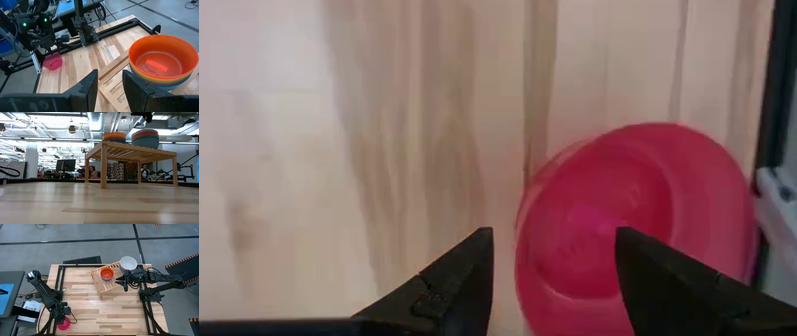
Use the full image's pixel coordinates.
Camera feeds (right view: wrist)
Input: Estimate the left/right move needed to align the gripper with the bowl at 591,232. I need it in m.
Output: Maybe 0.032m right.
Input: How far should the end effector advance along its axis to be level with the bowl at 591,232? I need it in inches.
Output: Roughly 4.2in.
